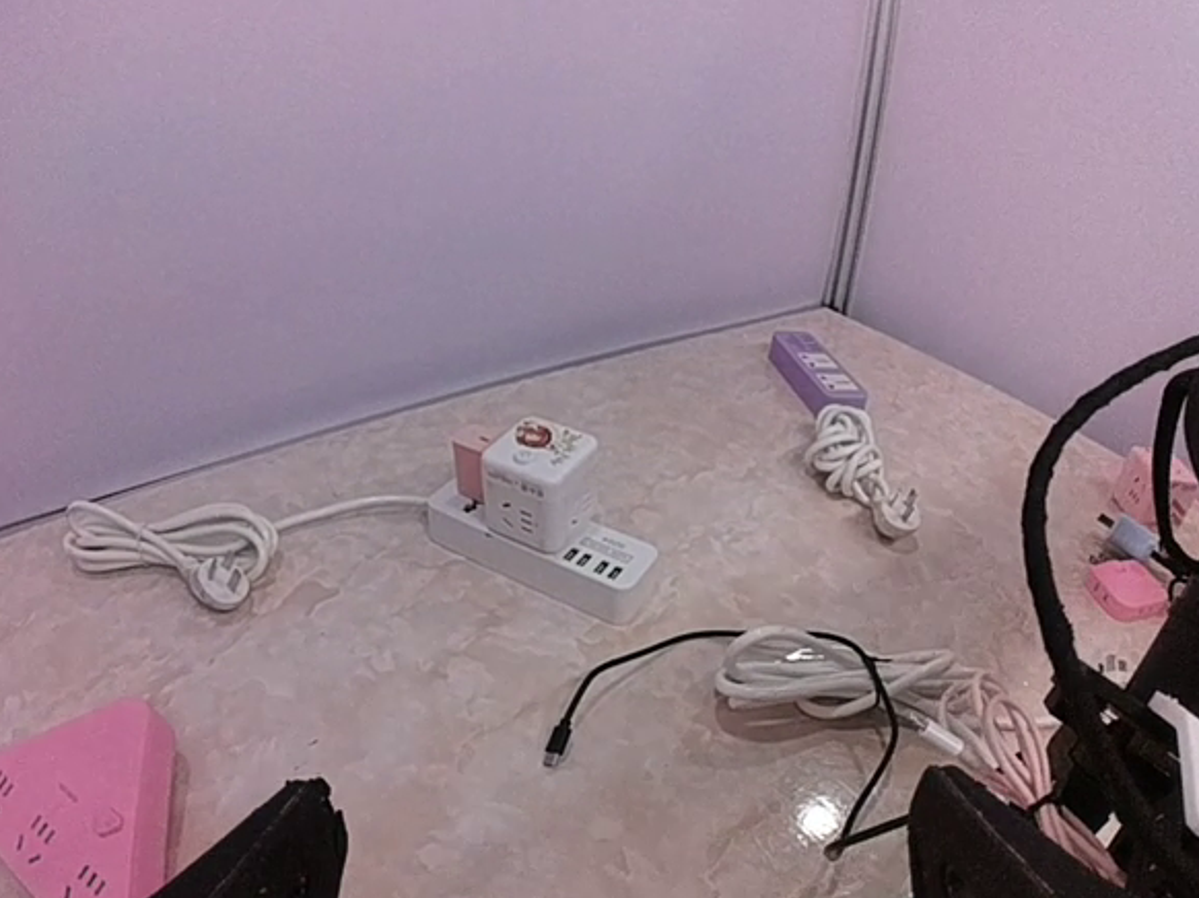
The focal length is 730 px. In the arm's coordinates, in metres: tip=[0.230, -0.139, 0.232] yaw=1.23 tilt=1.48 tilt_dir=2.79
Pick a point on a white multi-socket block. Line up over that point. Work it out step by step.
White multi-socket block: pixel (540, 460)
Spot straight below the gripper: below the picture
Error right in the picture ≈ -0.032 m
Error up in the picture ≈ 0.310 m
Picture right, in the arm's axes = (cos(yaw), sin(yaw)) = (cos(1.23), sin(1.23)) = (0.334, 0.942)
Picture up, in the arm's axes = (-sin(yaw), cos(yaw)) = (-0.942, 0.334)
Move = error right × picture right + error up × picture up = -0.032 × (0.334, 0.942) + 0.310 × (-0.942, 0.334) = (-0.303, 0.073) m
Target = tip + move = (0.230, -0.139) + (-0.303, 0.073) = (-0.073, -0.066) m
Distance to move = √((-0.303)² + 0.073²) = 0.312 m
Already lined up (within 0.02 m)? 0.312 ≥ 0.02, so no
